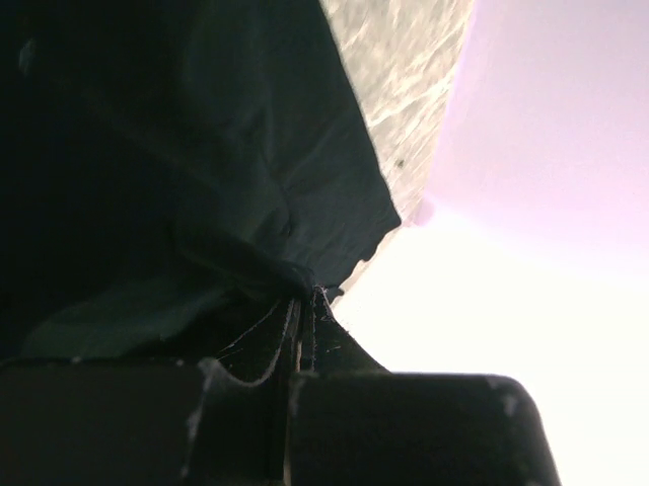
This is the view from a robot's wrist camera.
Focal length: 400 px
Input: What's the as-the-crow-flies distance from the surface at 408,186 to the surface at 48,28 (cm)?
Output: 57cm
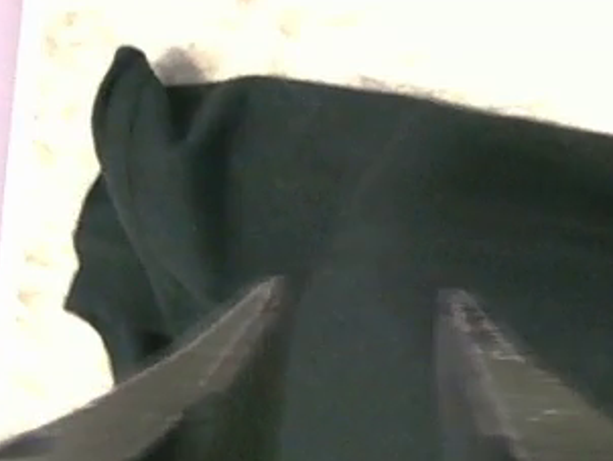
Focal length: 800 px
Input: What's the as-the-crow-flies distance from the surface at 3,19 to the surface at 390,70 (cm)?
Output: 18cm
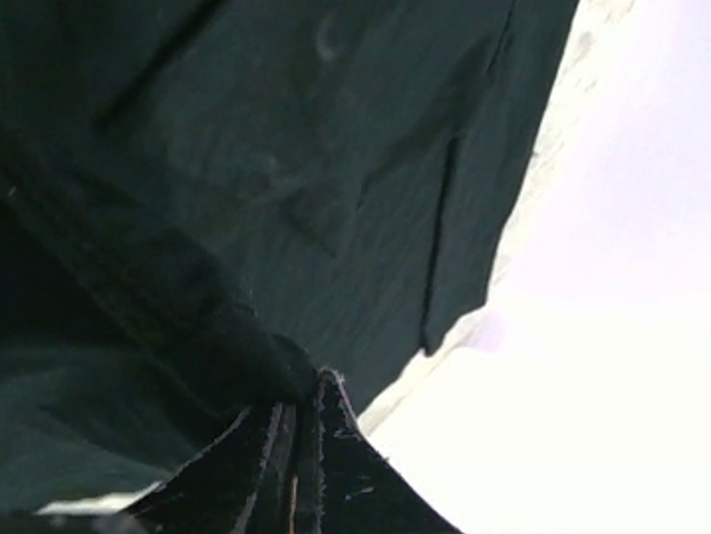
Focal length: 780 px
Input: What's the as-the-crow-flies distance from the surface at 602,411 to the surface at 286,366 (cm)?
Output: 89cm
